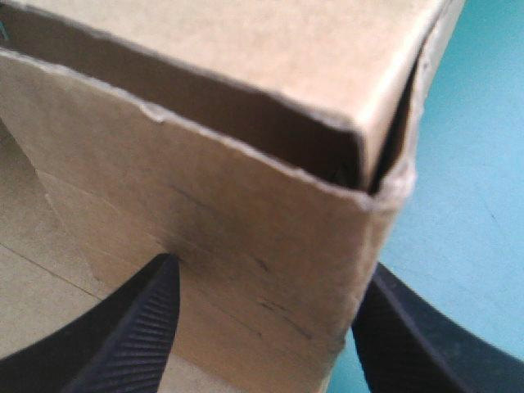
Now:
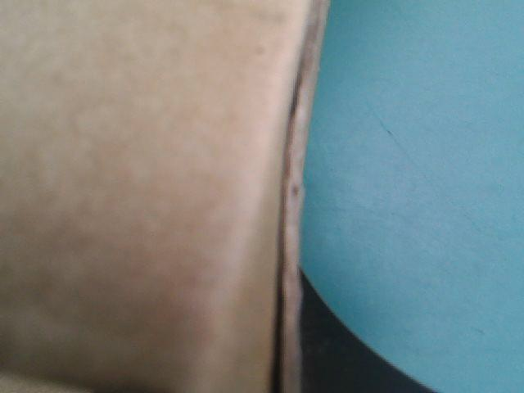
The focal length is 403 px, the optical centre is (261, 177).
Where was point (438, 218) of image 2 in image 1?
[521, 307]
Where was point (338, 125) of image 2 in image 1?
[436, 194]
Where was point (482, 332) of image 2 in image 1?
out of view
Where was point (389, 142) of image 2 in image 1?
[483, 223]
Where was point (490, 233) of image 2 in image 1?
out of view
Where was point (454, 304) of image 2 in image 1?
out of view
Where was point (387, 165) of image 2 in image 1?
[478, 243]
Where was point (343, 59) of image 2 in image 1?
[450, 138]
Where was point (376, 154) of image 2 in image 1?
[468, 230]
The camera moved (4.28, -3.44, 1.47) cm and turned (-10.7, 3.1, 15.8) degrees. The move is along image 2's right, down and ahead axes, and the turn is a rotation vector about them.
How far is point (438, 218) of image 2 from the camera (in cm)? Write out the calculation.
In image 1: (521, 307)
Lens distortion: small
Without the rotation = (521, 307) rotated by (10.7, -3.1, -15.8) degrees = (499, 158)
Shift in x = 499 - 438 = 61 px
Pixels from centre = 499 - 261 = 238 px
Depth = (focal length * move right - pixels from centre * move ahead) / shift = (403 * 4.28 - 238 * 1.47) / 61 = (1724.84 - 349.86) / 61 = 1374.98 / 61 = 22.5 cm
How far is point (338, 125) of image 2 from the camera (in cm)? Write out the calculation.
In image 1: (436, 194)
Lens distortion: small
Without the rotation = (436, 194) rotated by (10.7, -3.1, -15.8) degrees = (402, 74)
Shift in x = 402 - 338 = 64 px
Pixels from centre = 402 - 261 = 141 px
Depth = (focal length * move right - pixels from centre * move ahead) / shift = (403 * 4.28 - 141 * 1.47) / 64 = (1724.84 - 207.27) / 64 = 1517.57 / 64 = 23.7 cm
